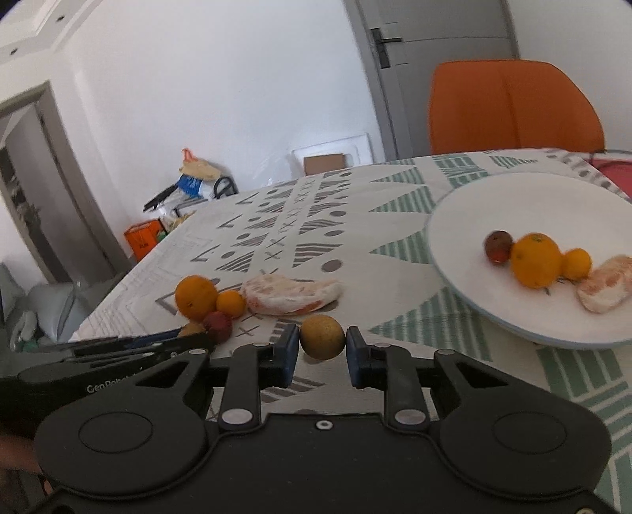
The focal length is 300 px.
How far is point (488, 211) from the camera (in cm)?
22.6
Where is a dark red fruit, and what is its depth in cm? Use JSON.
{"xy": [499, 243], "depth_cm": 18.7}
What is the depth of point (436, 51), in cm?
115.9
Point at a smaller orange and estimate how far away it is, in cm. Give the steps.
Pixel: (231, 302)
Edge pixels: (226, 314), (237, 291)
Apparent span = √((237 − 226)² + (314 − 291)²) = 25 px
True span ≈ 2.1 cm
Depth = focal length × true span / apparent span = 300 × 2.1 / 25 = 25.2 cm
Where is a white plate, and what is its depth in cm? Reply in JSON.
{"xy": [573, 211], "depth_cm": 19.2}
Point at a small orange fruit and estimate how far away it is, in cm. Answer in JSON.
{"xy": [536, 256], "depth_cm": 15.2}
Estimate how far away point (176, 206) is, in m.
1.826
